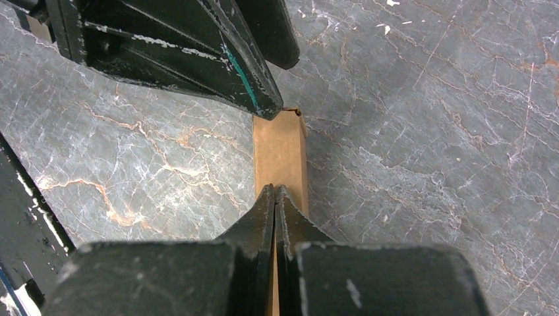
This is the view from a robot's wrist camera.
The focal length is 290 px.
Roughly how far is the spot at <207, 127> from the spot at <206, 113> in the actual scene, in centimeters?

Around 1.2 cm.

Can you tell how far the spot at <15, 106> is from the camera, in centimeters?

Around 27.1 cm.

Tell me the distance from the camera to the spot at <206, 113>. (Unit: centimeters)

Around 24.9 cm.

Find the real distance, not the image one, between the spot at <15, 106> and the spot at <498, 185>. (Unit: centimeters)

Around 43.1 cm.

